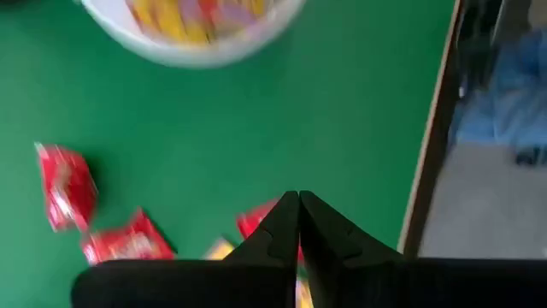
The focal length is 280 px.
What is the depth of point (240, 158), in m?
0.293
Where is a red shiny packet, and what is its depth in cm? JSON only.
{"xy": [67, 180], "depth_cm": 26.9}
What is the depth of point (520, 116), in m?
0.267
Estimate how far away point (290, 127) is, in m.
0.289
